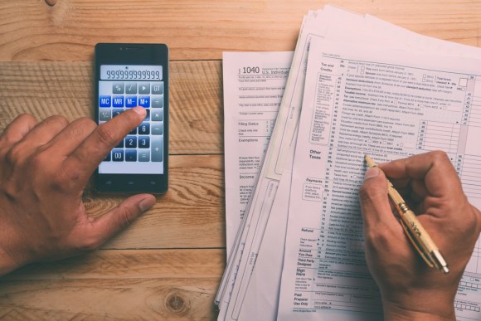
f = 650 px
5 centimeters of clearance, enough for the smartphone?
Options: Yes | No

No

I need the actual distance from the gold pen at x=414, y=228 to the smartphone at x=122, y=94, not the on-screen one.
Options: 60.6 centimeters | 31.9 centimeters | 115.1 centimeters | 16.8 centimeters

31.9 centimeters

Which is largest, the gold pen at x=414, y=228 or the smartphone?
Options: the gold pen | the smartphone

the smartphone

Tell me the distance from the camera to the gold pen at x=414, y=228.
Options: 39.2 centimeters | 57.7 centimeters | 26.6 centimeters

57.7 centimeters

